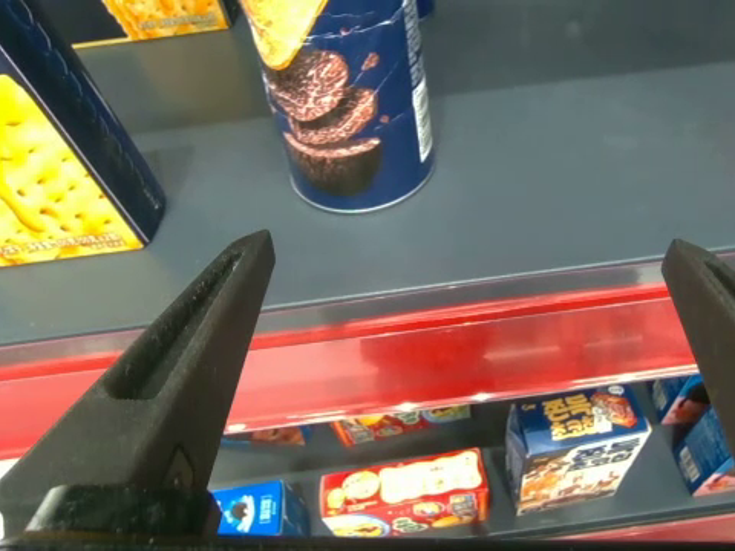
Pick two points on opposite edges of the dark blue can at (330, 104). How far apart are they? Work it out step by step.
Real size ≈ 6.0 cm
Opposite edges: (271, 107), (427, 100)
Apparent size = √((427 − 271)² + (107 − 100)²) = 156 px
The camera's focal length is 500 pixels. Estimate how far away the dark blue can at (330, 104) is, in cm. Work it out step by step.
Distance from the camera = focal length × real size / apparent size = 500 × 6.0 / 156 = 19.2 cm
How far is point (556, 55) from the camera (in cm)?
28.5
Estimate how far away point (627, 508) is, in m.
0.50
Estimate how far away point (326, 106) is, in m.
0.18
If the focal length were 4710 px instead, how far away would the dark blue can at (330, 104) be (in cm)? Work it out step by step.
Distance from the camera = focal length × real size / apparent size = 4710 × 6.0 / 156 = 181.2 cm
